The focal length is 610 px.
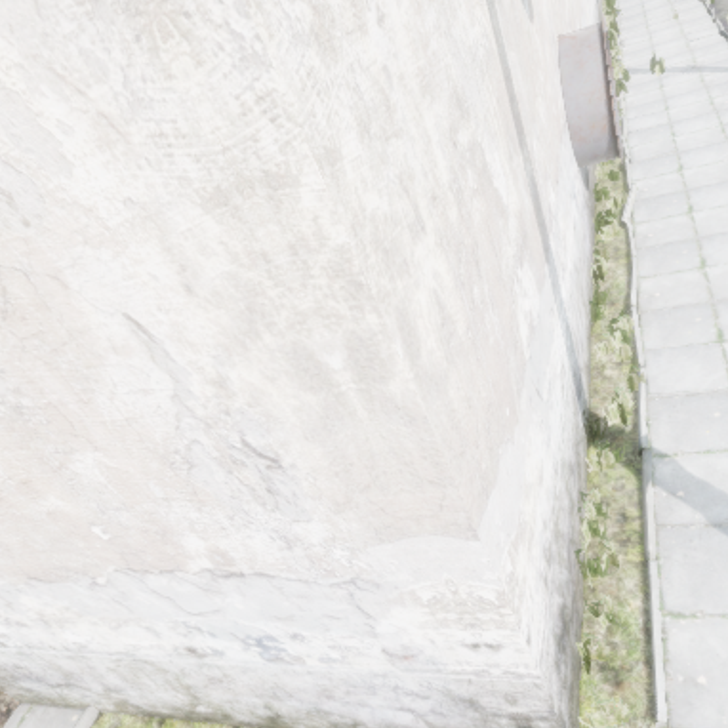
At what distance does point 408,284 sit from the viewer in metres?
2.67

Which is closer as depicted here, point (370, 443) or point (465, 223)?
point (370, 443)

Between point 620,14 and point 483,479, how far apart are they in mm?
28529

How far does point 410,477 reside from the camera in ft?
9.63

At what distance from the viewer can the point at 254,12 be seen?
189 centimetres

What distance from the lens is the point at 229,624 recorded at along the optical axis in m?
4.56

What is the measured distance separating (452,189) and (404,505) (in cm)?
176

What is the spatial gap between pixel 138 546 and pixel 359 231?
291 centimetres

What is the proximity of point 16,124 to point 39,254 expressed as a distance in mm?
552

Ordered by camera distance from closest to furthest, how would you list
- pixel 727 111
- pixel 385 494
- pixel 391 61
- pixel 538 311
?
pixel 391 61 < pixel 385 494 < pixel 538 311 < pixel 727 111

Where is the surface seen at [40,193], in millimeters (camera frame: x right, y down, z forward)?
(-1210, -640, 2527)

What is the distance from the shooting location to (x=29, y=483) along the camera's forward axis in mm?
4010

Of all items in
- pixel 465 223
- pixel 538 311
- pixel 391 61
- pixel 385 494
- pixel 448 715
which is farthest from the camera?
pixel 538 311

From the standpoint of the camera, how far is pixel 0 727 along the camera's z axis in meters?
7.29

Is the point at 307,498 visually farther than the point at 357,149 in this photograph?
Yes

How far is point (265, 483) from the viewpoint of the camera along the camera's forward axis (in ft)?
10.8

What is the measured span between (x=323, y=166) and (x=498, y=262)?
232 centimetres

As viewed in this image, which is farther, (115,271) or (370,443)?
(370,443)

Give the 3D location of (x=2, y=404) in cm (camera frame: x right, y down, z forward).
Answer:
(-192, 24, 353)

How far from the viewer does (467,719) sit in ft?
14.9

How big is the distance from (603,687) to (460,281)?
12.7 feet

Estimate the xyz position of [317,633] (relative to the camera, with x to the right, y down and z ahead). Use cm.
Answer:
(-31, 192, 428)

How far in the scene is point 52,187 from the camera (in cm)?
249
